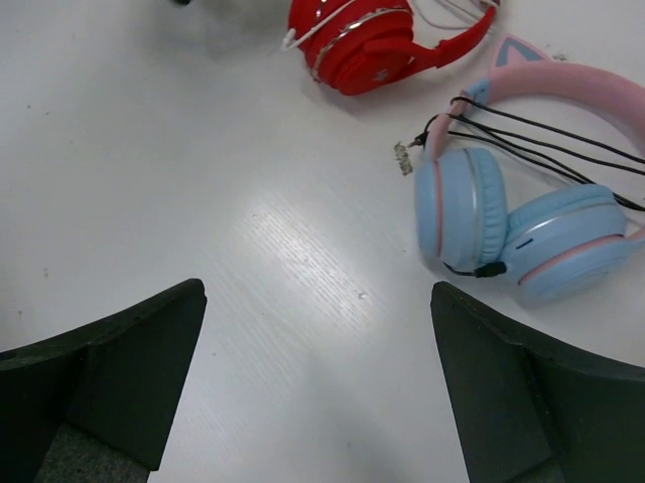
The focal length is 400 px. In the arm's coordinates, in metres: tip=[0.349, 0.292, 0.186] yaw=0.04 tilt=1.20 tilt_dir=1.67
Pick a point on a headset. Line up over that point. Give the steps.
Headset: pixel (562, 240)
Spot straight below the gripper: (355, 331)
Offset right in the image ≈ 0.129 m
Offset up in the image ≈ 0.043 m
Image right, in the arm's axes = (cos(yaw), sin(yaw)) = (cos(0.04), sin(0.04)) = (0.999, 0.040)
Image up, in the arm's axes = (-sin(yaw), cos(yaw)) = (-0.040, 0.999)
Move = offset right × image right + offset up × image up = 0.129 × (0.999, 0.040) + 0.043 × (-0.040, 0.999) = (0.127, 0.048) m
Target = tip + move = (0.349, 0.292) + (0.127, 0.048) = (0.476, 0.340) m
Length of the move = √(0.127² + 0.048²) = 0.136 m
Lined up already (within 0.02 m)? 0.136 ≥ 0.02, so no
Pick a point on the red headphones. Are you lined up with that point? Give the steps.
Red headphones: pixel (359, 50)
Spot straight below the gripper: (355, 331)
Offset right in the image ≈ 0.012 m
Offset up in the image ≈ 0.203 m
Image right, in the arm's axes = (cos(yaw), sin(yaw)) = (cos(0.04), sin(0.04)) = (0.999, 0.040)
Image up, in the arm's axes = (-sin(yaw), cos(yaw)) = (-0.040, 0.999)
Move = offset right × image right + offset up × image up = 0.012 × (0.999, 0.040) + 0.203 × (-0.040, 0.999) = (0.004, 0.203) m
Target = tip + move = (0.349, 0.292) + (0.004, 0.203) = (0.353, 0.495) m
Length of the move = √(0.004² + 0.203²) = 0.203 m
Lined up (within 0.02 m)? 0.203 ≥ 0.02, so no
